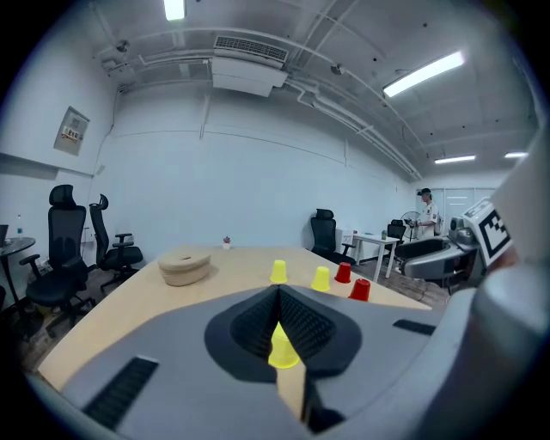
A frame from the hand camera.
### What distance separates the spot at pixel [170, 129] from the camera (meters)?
1.324m

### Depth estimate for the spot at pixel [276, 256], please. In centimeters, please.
80.5cm

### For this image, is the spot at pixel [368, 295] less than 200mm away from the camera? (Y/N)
N

